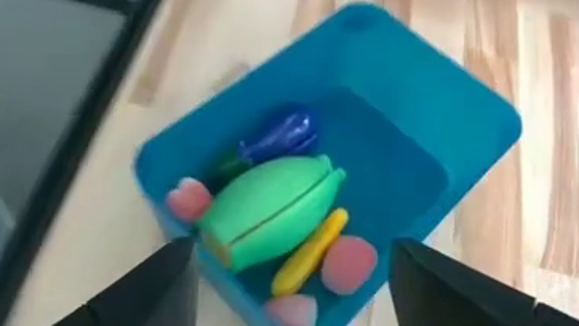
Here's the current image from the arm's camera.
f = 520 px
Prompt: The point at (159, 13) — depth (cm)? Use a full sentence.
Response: The estimated depth of the point at (159, 13) from the camera is 38.8 centimetres.

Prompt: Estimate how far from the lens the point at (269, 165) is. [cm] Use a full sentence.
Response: The z-distance from the camera to the point at (269, 165) is 28.5 centimetres.

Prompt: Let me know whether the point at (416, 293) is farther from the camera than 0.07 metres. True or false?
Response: true

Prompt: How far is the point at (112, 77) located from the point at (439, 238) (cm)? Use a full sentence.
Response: A straight line from the point at (112, 77) to the point at (439, 238) would be 23.8 centimetres long.

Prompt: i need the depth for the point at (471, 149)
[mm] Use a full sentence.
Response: From the viewpoint of this photo, the point at (471, 149) is 329 millimetres away.

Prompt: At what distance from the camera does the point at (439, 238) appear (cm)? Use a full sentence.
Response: The camera sees the point at (439, 238) at a depth of 32.7 centimetres.

